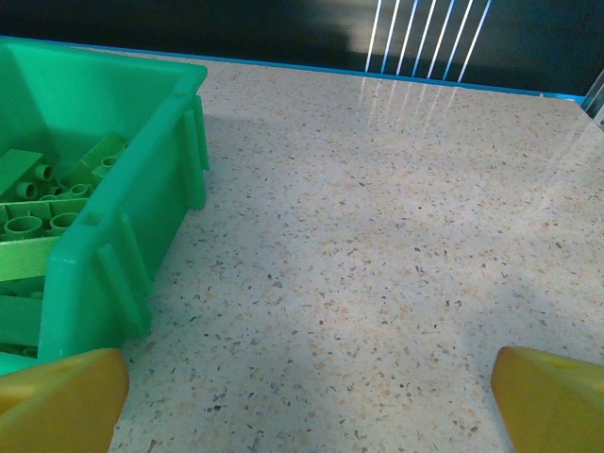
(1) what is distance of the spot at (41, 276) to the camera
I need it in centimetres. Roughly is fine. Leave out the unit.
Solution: 16
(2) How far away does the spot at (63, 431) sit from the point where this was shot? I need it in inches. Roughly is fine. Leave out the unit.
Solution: 3
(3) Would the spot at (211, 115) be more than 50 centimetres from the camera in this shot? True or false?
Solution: false
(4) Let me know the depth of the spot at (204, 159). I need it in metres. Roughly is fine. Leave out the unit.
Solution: 0.22
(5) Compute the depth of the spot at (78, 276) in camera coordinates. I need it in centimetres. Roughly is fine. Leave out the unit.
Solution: 11
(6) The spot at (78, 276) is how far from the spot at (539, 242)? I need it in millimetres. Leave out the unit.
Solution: 262
